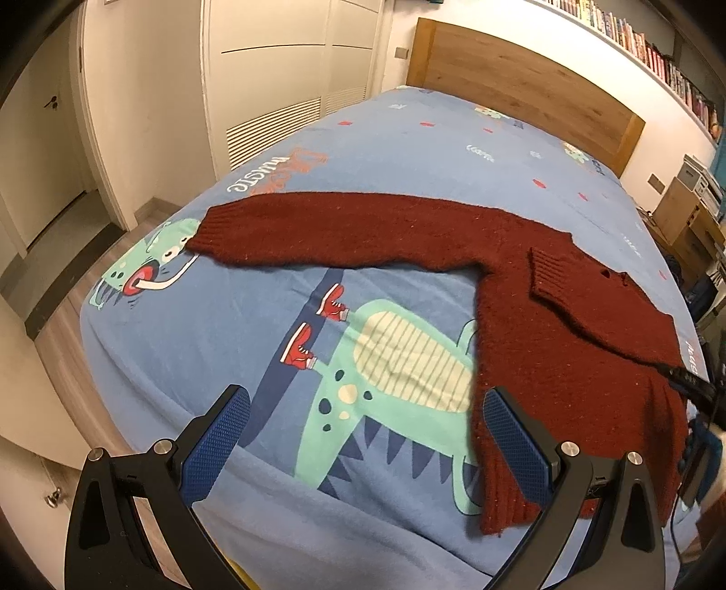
### In the actual world, the surface at <350, 134> is how far from the surface at <546, 117>? Round it.
148 centimeters.

### Report the depth value at the surface at <350, 134>. Round it.
62 centimeters.

### Please tell me the depth of the surface at <234, 163> as seen from the camera. Round it.
85 centimeters.

### Can you see whether the surface at <238, 513> or the surface at <203, 482> is farther from the camera?
The surface at <238, 513>.

